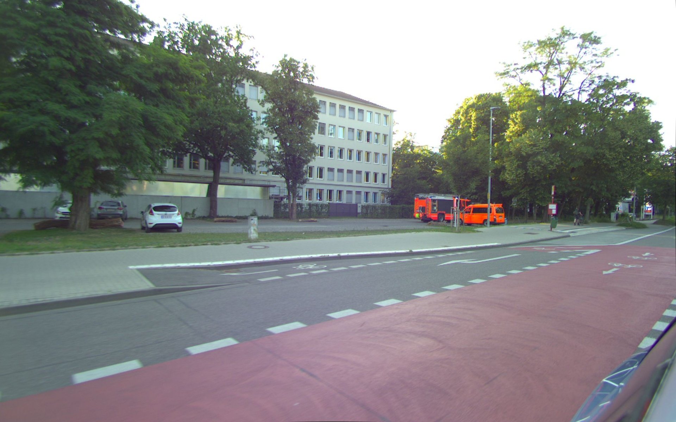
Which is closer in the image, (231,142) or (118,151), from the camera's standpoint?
(118,151)

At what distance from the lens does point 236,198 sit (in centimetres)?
3573

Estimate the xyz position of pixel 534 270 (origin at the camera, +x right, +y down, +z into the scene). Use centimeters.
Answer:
(513, 156, 890)

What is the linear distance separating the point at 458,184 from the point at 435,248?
9.41 metres

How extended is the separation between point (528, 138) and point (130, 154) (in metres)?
37.0

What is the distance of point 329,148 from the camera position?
5331 cm

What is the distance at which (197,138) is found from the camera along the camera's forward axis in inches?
1189

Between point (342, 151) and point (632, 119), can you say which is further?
point (342, 151)

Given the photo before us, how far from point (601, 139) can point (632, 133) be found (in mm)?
2490

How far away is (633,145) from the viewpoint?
35.9 meters

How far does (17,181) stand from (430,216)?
112 ft

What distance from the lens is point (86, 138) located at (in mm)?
14865

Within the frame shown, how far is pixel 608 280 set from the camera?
25.2 feet

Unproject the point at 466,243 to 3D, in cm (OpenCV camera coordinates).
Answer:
(584, 152, 1532)

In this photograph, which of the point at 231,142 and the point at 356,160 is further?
the point at 356,160

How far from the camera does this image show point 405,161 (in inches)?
2752

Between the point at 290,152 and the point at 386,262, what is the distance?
24198 millimetres

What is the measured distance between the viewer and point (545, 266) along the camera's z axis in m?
9.63

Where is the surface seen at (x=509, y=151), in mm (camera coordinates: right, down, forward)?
(20280, -6175, 40339)

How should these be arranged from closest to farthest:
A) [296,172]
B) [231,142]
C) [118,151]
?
[118,151] < [231,142] < [296,172]

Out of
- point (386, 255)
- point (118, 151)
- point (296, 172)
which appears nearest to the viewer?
point (386, 255)

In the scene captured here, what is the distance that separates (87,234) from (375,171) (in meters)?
47.0

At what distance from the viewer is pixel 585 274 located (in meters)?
8.41
